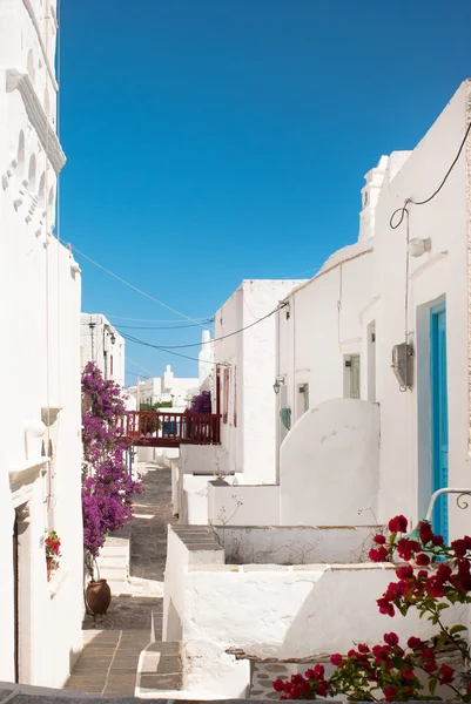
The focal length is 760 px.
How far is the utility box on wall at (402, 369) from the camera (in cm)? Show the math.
Edge pixels: (404, 342), (402, 391)
Real span ≈ 37.8 cm
Apparent span = sqrt((404 - 402)^2 + (391 - 342)^2) = 49 px
Distance = focal length * real span / apparent span = 760 * 37.8 / 49 = 586.3 cm
